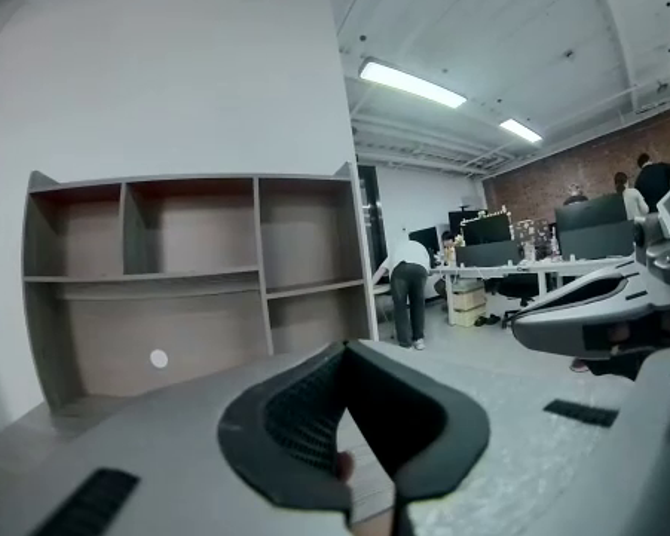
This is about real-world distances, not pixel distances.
Based on this photo, what's the distance between the spot at x=511, y=129 and the spot at x=242, y=318? -> 155.5 inches
The spot at x=465, y=308 vs the spot at x=192, y=98: how much deeper into the scene is the first? -> 84.4 inches
Quick one: depth of the spot at x=511, y=129? -> 93.0 inches
What's the camera's distance to the spot at x=242, y=318? -> 23.6 inches
What's the z-distance of the spot at x=320, y=69 from the camera? -> 26.5 inches
